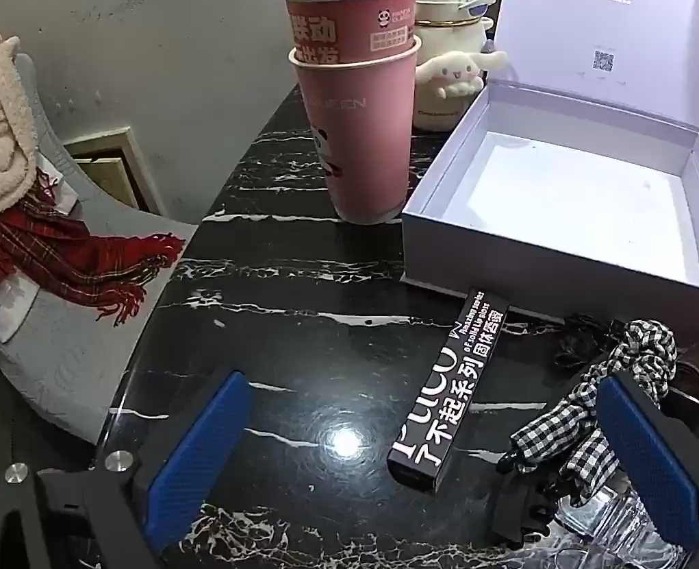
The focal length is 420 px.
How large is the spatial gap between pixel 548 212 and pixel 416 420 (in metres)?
0.206

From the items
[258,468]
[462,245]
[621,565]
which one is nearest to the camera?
[621,565]

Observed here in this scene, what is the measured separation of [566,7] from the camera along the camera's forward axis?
12.14 inches

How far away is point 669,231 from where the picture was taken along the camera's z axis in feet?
0.885

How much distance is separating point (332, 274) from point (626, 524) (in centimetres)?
24.2

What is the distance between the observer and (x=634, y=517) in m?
0.152

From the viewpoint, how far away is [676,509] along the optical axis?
0.055 metres

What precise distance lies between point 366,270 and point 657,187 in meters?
0.283

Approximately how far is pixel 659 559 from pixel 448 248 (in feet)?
0.709

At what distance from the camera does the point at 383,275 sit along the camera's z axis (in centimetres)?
28.9

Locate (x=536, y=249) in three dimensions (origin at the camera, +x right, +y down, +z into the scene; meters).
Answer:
(0.100, -0.018, 0.210)

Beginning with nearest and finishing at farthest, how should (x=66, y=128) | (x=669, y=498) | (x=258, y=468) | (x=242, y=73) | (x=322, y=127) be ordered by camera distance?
(x=669, y=498)
(x=258, y=468)
(x=322, y=127)
(x=242, y=73)
(x=66, y=128)

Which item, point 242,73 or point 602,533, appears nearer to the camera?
point 602,533

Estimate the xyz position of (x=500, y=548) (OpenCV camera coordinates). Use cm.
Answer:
(6.5, 12.7, 16.2)

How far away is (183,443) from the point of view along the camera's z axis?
82 mm

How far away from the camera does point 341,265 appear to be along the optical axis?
300 mm

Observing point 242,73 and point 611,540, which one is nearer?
point 611,540

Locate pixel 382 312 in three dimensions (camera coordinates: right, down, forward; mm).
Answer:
(21, 18, 268)

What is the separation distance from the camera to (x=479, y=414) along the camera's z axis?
0.212m

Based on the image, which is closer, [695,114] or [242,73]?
[695,114]

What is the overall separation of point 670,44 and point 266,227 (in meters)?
0.422

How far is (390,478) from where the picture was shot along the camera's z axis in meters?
0.196

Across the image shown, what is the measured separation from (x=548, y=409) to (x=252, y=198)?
0.297m
